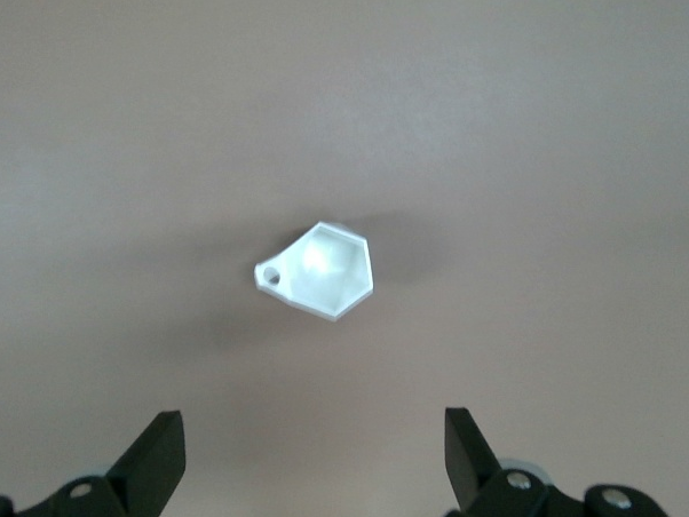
depth reading for point 240,475 - 54.8 cm.
point 456,154 depth value - 46.8 cm.
d(point 319,165, point 279,102) - 7.6 cm.
